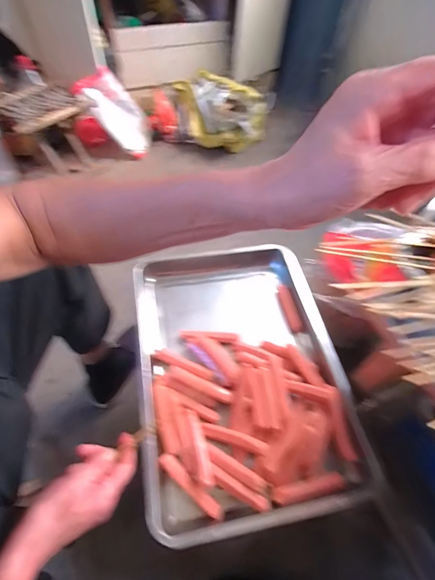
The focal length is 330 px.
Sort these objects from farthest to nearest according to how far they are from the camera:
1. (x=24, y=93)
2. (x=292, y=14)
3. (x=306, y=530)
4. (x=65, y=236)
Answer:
(x=292, y=14)
(x=24, y=93)
(x=306, y=530)
(x=65, y=236)

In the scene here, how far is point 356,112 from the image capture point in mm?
179

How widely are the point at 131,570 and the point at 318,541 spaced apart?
366 mm

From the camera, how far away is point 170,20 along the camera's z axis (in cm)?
126.5

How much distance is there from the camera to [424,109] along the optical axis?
7.26 inches

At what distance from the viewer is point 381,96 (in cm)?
17.3

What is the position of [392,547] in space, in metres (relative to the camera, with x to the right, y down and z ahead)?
(0.329, 0.485, 0.622)

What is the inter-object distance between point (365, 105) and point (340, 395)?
476 millimetres

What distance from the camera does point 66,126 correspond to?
45.75 inches

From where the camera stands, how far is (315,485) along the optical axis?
1.587 feet

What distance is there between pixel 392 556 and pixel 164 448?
0.497 metres

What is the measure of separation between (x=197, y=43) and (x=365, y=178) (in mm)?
1511

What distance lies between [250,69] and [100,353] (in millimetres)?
1430

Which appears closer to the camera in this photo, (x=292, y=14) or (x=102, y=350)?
(x=102, y=350)

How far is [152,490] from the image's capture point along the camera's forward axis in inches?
17.85

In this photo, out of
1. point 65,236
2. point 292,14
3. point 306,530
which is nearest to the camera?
point 65,236

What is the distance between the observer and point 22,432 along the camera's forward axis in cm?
41.9

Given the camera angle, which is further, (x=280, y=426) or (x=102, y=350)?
(x=102, y=350)

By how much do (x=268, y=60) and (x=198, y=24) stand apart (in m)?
0.347

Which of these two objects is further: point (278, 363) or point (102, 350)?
point (102, 350)

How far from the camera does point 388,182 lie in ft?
0.586

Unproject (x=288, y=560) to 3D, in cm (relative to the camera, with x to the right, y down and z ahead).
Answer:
(13.9, 52.9, 64.7)

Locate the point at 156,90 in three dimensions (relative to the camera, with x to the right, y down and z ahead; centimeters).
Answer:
(-26.4, -86.0, 142.5)
